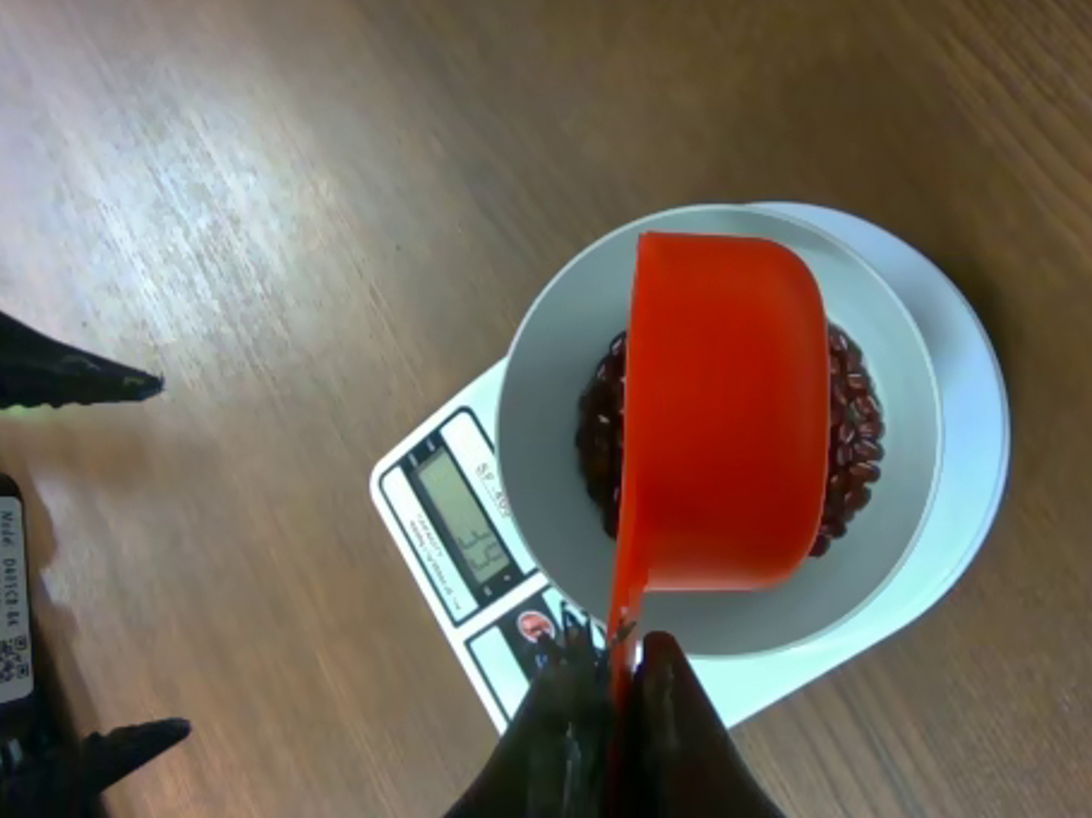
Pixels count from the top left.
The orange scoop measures 2.7 centimeters across.
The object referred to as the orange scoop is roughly 4.9 centimeters long.
